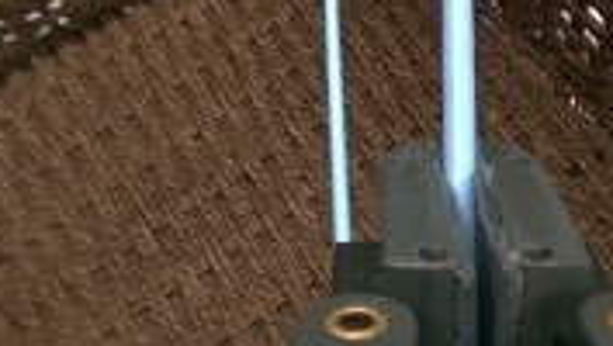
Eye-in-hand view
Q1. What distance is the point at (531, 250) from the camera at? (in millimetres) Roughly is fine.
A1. 79mm.

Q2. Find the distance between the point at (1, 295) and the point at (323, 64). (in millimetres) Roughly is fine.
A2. 151mm.

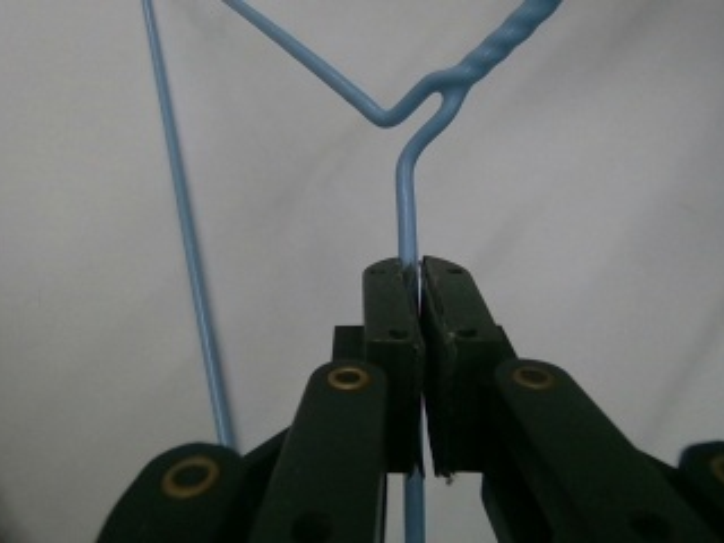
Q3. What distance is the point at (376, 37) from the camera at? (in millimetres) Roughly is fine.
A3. 220mm.

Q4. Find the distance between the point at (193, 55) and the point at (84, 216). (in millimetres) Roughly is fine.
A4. 88mm.

